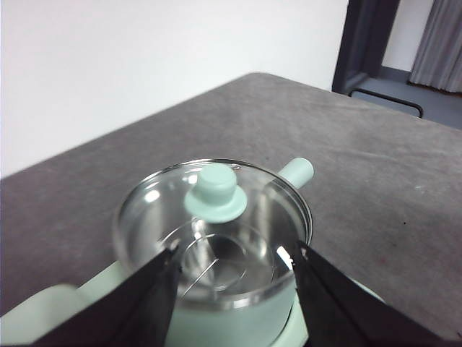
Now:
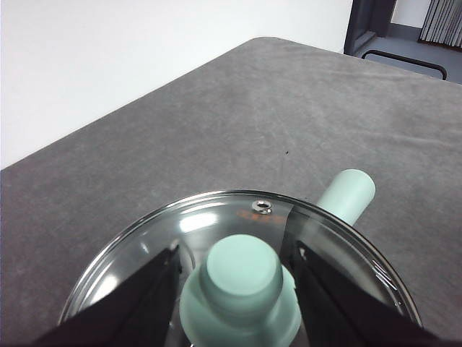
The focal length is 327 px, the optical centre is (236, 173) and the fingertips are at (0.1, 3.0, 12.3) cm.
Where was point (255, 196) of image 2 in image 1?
[231, 162]
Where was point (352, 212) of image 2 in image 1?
[295, 181]
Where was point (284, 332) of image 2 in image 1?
[235, 211]
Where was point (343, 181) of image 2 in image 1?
[293, 163]
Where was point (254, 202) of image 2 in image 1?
[230, 164]
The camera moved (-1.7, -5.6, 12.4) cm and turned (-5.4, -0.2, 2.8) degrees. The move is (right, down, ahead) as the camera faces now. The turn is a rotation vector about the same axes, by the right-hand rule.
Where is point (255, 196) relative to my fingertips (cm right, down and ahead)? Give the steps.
Same point in image 1: (231, 162)
Lens distortion: small
With the camera's turn undone = (231, 162) rotated by (5.4, 0.2, -2.8) degrees = (231, 131)
Shift in y = 131 - 196 = -65 px
Pixels from centre = 131 - 173 = -42 px
Depth = (focal length × move down - pixels from centre × move ahead) / shift = (327 × (-5.6) - (-42) × 12.4) / (-65) = (-1831.2 - (-520.8)) / (-65) = -1310.4 / (-65) = 20.2 cm
Right of the camera = (x - centre x) × depth / focal length = (255 - 236) × 20.2 / 327 = 1.2 cm
Down from the camera = (y - centre y) × depth / focal length = (196 - 173) × 20.2 / 327 = 1.4 cm
Offset = (right, down, depth) - fingertips = (1.2, 1.4, 20.2) - (0.1, 3.0, 12.3) = (1.1, -1.6, 7.9) cm
Between the fingers? no
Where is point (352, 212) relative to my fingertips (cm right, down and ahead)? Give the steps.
Same point in image 1: (295, 181)
Lens distortion: small
With the camera's turn undone = (295, 181) rotated by (5.4, 0.2, -2.8) degrees = (296, 147)
Shift in y = 147 - 212 = -65 px
Pixels from centre = 147 - 173 = -26 px
Depth = (focal length × move down - pixels from centre × move ahead) / shift = (327 × (-5.6) - (-26) × 12.4) / (-65) = (-1831.2 - (-322.4)) / (-65) = -1508.8 / (-65) = 23.2 cm
Right of the camera = (x - centre x) × depth / focal length = (352 - 236) × 23.2 / 327 = 8.2 cm
Down from the camera = (y - centre y) × depth / focal length = (212 - 173) × 23.2 / 327 = 2.8 cm
Offset = (right, down, depth) - fingertips = (8.2, 2.8, 23.2) - (0.1, 3.0, 12.3) = (8.1, -0.2, 10.9) cm
Between the fingers? no
